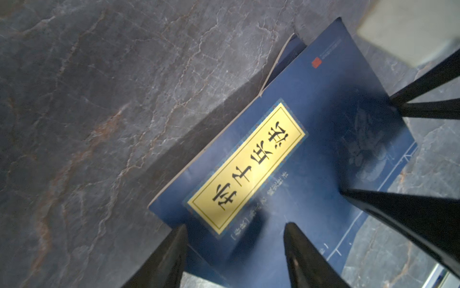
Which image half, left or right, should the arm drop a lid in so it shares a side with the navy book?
Right.
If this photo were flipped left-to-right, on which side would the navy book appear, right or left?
Left.
